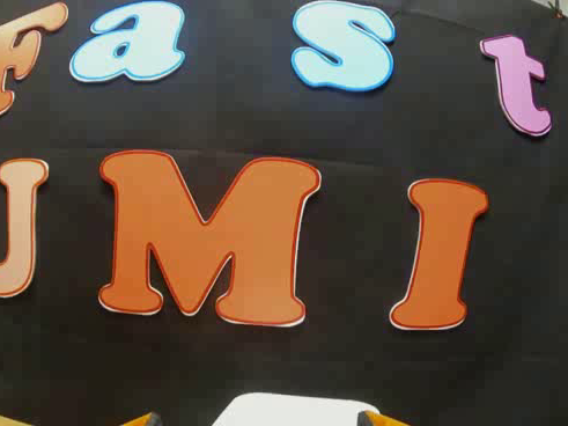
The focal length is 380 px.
(1) From this vantage point, how far off is the point at (174, 353) (m)? Reply in plain English.
Solution: The range from the camera to the point at (174, 353) is 0.53 m.
(2) From this vantage point, how far off is the point at (234, 245) (m)? Reply in plain English.
Solution: The range from the camera to the point at (234, 245) is 0.53 m.
(3) From this vantage point, how far off is the point at (130, 351) (m)? Reply in plain English.
Solution: The range from the camera to the point at (130, 351) is 0.52 m.
(4) From this vantage point, how far off is the point at (270, 245) (m)? Reply in plain English.
Solution: The range from the camera to the point at (270, 245) is 0.54 m.
(5) From this vantage point, how far off is the point at (411, 244) (m)? Reply in plain English.
Solution: The range from the camera to the point at (411, 244) is 0.57 m.
(6) From this vantage point, how far off is the point at (251, 144) (m)? Reply in plain English.
Solution: The range from the camera to the point at (251, 144) is 0.55 m.
(7) Based on this photo, what's the distance between the point at (251, 144) and the point at (130, 351) (m)? Reply in plain English.
Solution: The 3D distance between the point at (251, 144) and the point at (130, 351) comes to 0.42 m.
